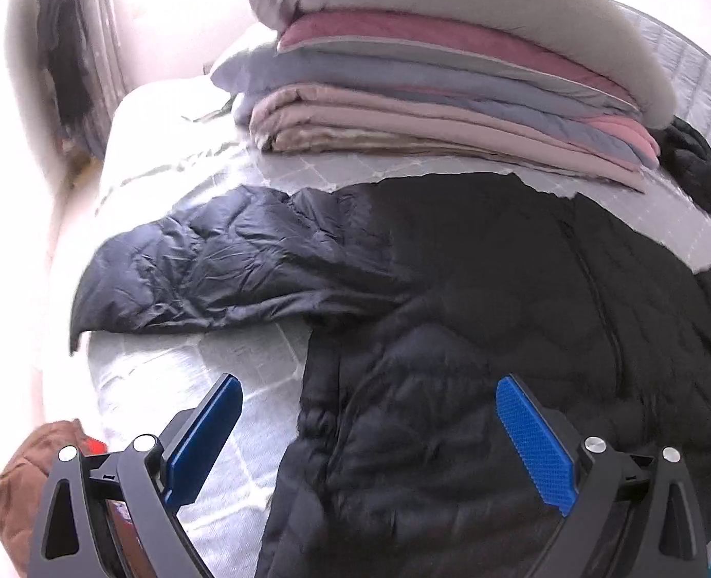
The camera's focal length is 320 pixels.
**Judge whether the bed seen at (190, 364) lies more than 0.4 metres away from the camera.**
No

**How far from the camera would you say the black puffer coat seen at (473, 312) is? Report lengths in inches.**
10.6 inches

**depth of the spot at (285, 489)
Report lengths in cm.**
17.0 centimetres

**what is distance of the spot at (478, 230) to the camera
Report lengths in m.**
0.338 metres

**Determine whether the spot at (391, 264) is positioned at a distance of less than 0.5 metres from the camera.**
Yes

